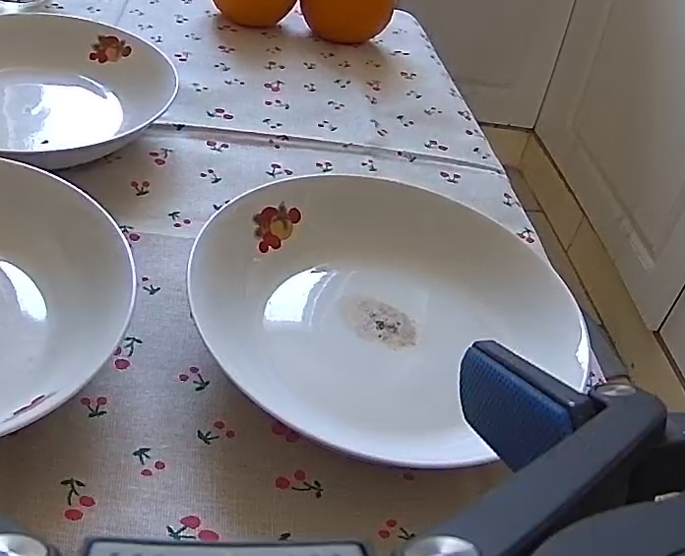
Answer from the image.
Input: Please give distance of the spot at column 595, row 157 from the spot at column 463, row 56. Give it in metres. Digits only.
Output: 0.35
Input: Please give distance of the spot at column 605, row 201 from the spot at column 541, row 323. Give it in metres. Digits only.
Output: 1.05
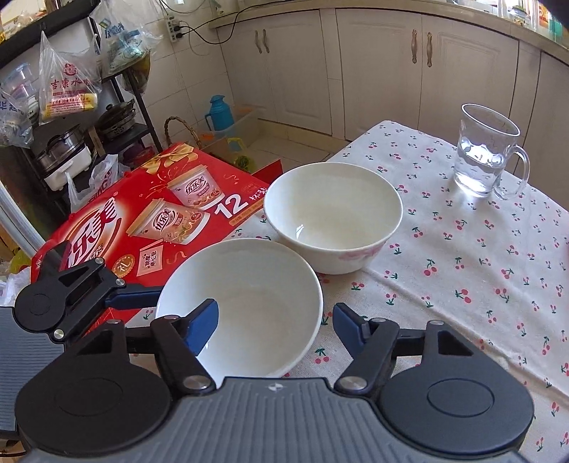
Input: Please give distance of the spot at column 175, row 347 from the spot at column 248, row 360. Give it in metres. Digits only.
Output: 0.09
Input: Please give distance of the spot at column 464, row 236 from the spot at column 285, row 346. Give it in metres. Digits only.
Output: 0.21
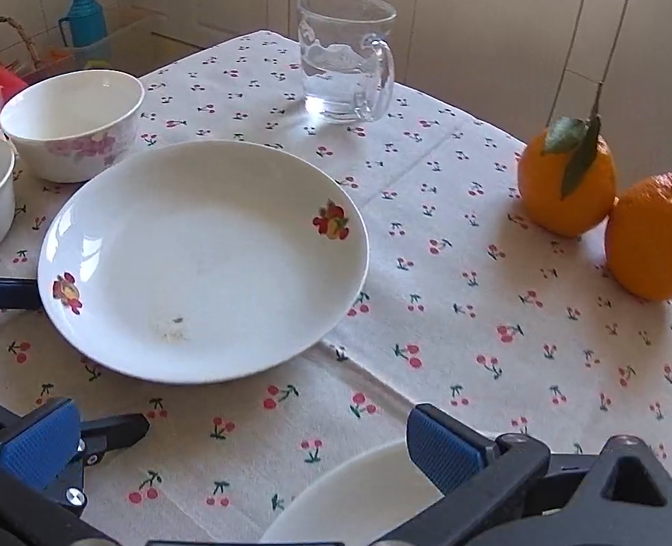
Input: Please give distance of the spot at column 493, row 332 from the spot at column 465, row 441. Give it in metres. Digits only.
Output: 0.20
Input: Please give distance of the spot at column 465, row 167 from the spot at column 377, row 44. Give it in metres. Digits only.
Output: 0.12
